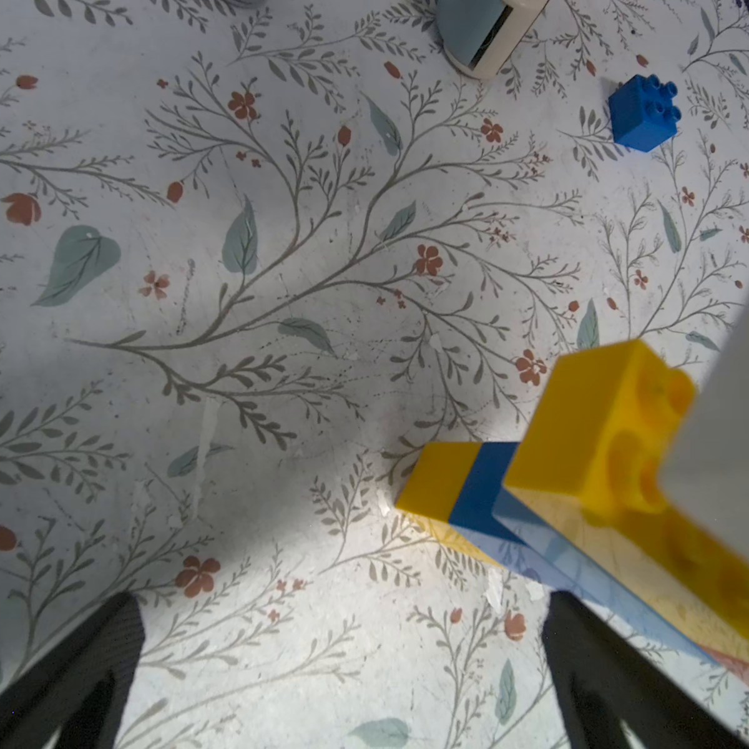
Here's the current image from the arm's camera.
> left or right: the yellow toy block at pixel x=616, y=401 position relative to gripper in the image?
Right
> Judging by the photo, are the gripper fingertips left of the blue brick at pixel x=646, y=115 or right of it?
Left
> For the gripper to reach the blue brick at pixel x=646, y=115, is the correct image-space direction down or up?
Up
> Tell me whether the yellow toy block at pixel x=616, y=401 needs to go down or up in the image to reach the blue brick at pixel x=646, y=115.
Up
> Using the blue brick at pixel x=646, y=115 as the baseline, is the yellow toy block at pixel x=616, y=401 farther from the camera or closer to it?
Closer
